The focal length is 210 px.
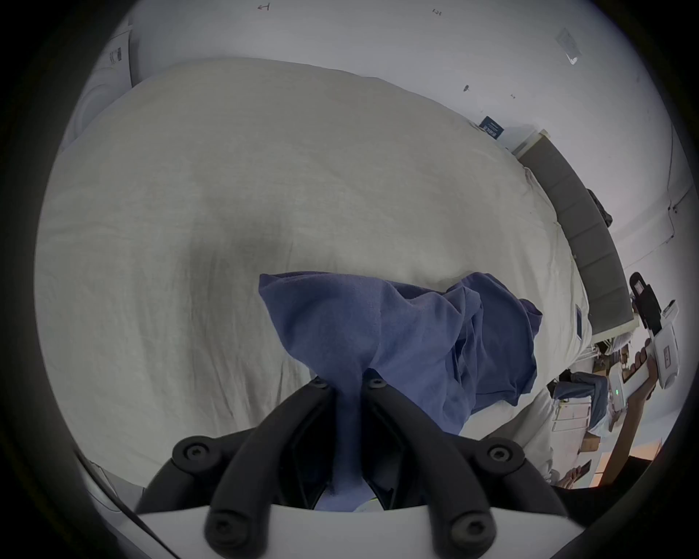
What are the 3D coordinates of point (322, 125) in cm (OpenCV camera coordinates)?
(-5.0, -28.0, 30.3)

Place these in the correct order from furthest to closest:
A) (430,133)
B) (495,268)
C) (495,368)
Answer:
(430,133)
(495,268)
(495,368)

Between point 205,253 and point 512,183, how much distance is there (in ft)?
3.141

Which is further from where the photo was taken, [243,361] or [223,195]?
[223,195]

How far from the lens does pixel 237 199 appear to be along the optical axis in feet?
0.663

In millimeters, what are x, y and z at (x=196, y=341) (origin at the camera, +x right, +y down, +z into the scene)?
(-139, 56, 147)

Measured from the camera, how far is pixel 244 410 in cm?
14.3

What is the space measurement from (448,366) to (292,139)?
385 millimetres

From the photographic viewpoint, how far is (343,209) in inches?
9.78

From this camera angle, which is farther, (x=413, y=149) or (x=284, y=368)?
(x=413, y=149)

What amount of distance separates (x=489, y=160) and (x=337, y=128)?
2.053 ft

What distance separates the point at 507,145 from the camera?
89.7cm

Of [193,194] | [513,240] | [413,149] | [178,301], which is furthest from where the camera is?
[513,240]

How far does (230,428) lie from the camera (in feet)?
0.435

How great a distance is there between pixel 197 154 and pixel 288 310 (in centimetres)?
27.3

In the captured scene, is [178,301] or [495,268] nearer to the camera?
[178,301]

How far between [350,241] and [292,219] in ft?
0.234

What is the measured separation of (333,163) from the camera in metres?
0.272

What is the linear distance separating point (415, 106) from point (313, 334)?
0.820 meters

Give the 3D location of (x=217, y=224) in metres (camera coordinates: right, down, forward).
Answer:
(-0.141, -0.060, 0.186)

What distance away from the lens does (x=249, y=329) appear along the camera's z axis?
169 mm

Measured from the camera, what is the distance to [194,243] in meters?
0.171

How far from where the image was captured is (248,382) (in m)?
0.154
